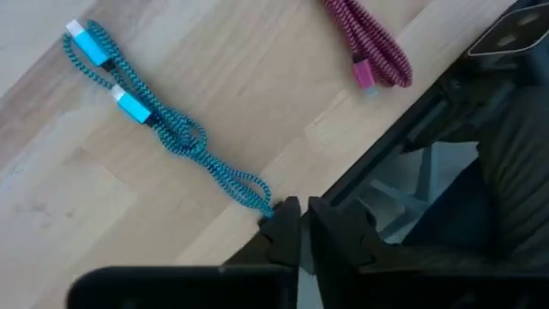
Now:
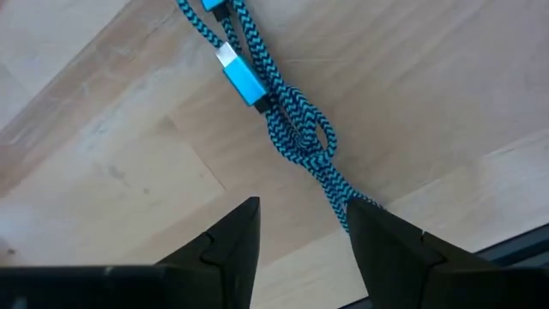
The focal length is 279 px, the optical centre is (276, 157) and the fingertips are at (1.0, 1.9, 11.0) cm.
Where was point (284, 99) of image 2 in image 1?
[164, 114]
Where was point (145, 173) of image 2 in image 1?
[64, 200]
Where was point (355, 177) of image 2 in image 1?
[232, 161]
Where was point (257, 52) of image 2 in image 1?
[139, 87]
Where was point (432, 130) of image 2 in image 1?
[271, 117]
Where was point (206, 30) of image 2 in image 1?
[99, 79]
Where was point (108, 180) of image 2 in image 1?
[29, 215]
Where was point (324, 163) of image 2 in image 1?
[202, 151]
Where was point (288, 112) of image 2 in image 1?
[170, 123]
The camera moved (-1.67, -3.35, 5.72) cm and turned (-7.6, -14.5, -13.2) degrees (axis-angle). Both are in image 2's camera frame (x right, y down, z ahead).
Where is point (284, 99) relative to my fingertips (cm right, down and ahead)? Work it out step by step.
Match in image 1: (164, 114)
Lens distortion: small
Corrected for the turn = (164, 114) rotated by (7.6, 14.5, 13.2) degrees = (253, 63)
Parallax in y = 63 - 99 = -36 px
Pixels from centre = 63 - 157 = -94 px
Depth = (focal length · move down - pixels from centre · move ahead) / parallax = (279 · (-3.35) - (-94) · 5.72) / (-36) = (-934.65 - (-537.68)) / (-36) = -396.97 / (-36) = 11.0 cm
Right of the camera = (x - centre x) · depth / focal length = (284 - 276) · 11.0 / 279 = 0.3 cm
Down from the camera = (y - centre y) · depth / focal length = (99 - 157) · 11.0 / 279 = -2.3 cm
From the fingertips = (right, down, depth) - fingertips = (0.3, -2.3, 11.0) - (1.0, 1.9, 11.0) = (-0.7, -4.2, 0.0) cm
Between the fingers? no
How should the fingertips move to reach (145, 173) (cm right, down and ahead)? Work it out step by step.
Match in image 1: (64, 200)
Lens distortion: small
Corrected for the turn = (64, 200) rotated by (7.6, 14.5, 13.2) degrees = (159, 124)
Parallax in y = 124 - 173 = -49 px
Pixels from centre = 124 - 157 = -33 px
Depth = (focal length · move down - pixels from centre · move ahead) / parallax = (279 · (-3.35) - (-33) · 5.72) / (-49) = (-934.65 - (-188.76)) / (-49) = -745.89 / (-49) = 15.2 cm
Right of the camera = (x - centre x) · depth / focal length = (145 - 276) · 15.2 / 279 = -7.1 cm
Down from the camera = (y - centre y) · depth / focal length = (173 - 157) · 15.2 / 279 = 0.9 cm
From the fingertips = (right, down, depth) - fingertips = (-7.1, 0.9, 15.2) - (1.0, 1.9, 11.0) = (-8.1, -1.0, 4.2) cm
Between the fingers? no
